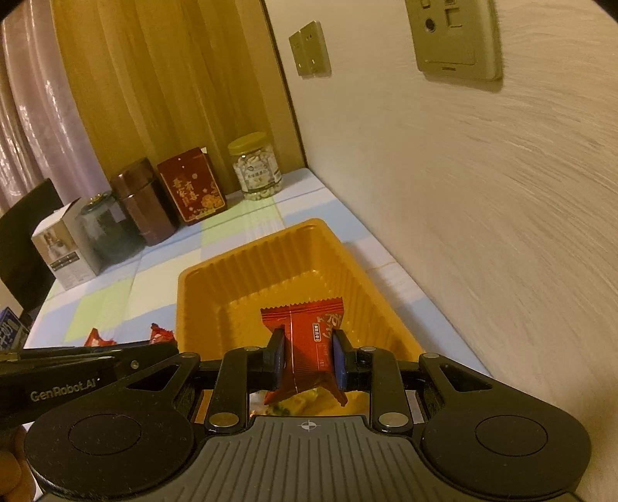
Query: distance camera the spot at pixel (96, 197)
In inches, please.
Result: 21.6
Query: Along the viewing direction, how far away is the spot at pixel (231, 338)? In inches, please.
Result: 13.8
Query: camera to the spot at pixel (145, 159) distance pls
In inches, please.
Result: 21.5
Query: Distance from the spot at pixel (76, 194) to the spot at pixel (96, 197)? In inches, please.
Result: 43.9
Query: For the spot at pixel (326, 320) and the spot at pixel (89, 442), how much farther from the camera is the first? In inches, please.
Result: 4.3
